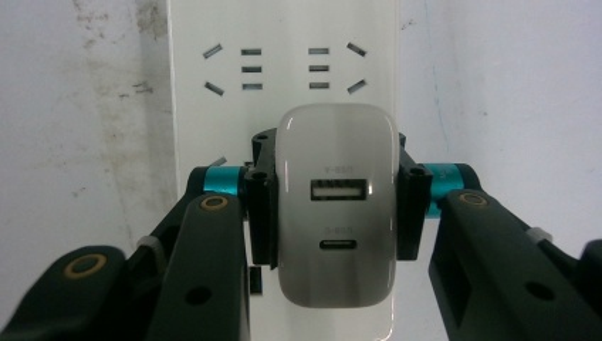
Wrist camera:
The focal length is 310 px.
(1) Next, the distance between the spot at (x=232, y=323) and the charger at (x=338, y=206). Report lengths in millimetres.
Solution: roughly 50 mm
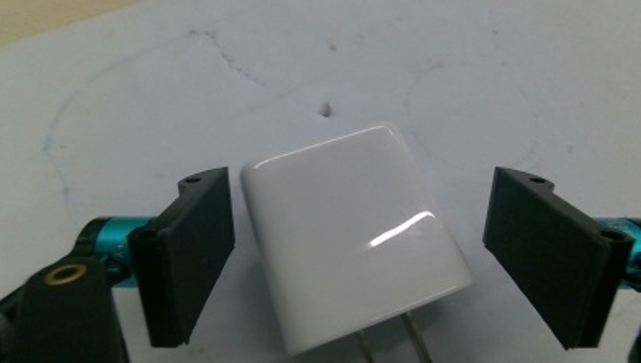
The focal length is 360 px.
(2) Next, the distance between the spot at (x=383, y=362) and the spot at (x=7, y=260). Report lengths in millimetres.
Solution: roughly 115 mm
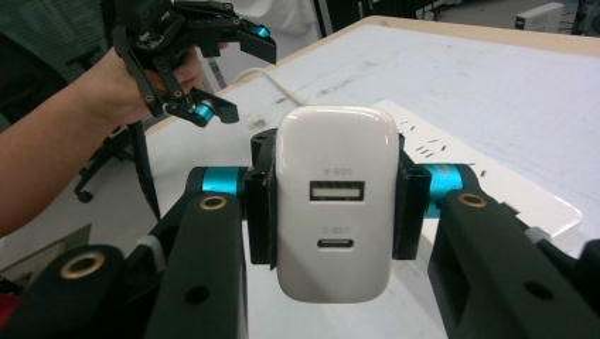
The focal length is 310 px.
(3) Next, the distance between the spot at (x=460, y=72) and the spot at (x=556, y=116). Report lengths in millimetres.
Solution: roughly 139 mm
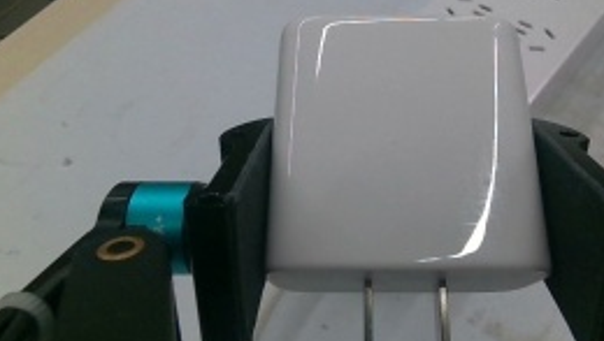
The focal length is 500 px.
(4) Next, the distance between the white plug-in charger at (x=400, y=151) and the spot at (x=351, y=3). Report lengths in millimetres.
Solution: roughly 296 mm
